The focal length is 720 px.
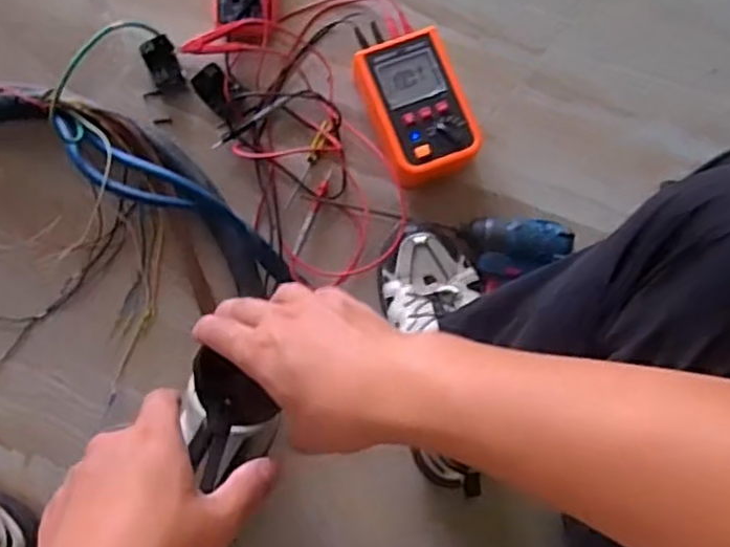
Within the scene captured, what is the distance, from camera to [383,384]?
347 millimetres

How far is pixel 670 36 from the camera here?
35.69 inches

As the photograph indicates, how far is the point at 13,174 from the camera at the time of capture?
815 millimetres

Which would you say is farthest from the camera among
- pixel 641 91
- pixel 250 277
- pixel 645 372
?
pixel 641 91

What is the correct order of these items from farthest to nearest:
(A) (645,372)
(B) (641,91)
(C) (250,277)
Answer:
(B) (641,91), (C) (250,277), (A) (645,372)

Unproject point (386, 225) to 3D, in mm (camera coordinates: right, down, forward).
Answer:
(25, -55, 826)

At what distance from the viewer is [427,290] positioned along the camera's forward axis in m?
0.766

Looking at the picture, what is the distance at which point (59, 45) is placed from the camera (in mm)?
850

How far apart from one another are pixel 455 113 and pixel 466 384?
53.9 cm

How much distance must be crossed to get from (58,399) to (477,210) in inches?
20.69

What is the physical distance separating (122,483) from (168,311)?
1.632ft

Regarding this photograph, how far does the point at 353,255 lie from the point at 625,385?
0.537m

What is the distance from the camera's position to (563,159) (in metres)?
0.880

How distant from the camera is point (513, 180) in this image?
0.885 m

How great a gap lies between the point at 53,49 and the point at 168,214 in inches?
10.48

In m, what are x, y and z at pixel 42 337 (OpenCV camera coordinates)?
(-0.370, 0.074, 0.805)

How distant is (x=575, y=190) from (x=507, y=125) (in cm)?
11.4

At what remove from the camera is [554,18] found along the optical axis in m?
0.921

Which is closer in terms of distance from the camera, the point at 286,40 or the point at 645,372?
the point at 645,372

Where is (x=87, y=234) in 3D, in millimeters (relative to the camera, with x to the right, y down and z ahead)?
(-319, -45, 802)

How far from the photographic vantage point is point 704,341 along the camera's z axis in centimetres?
33.3
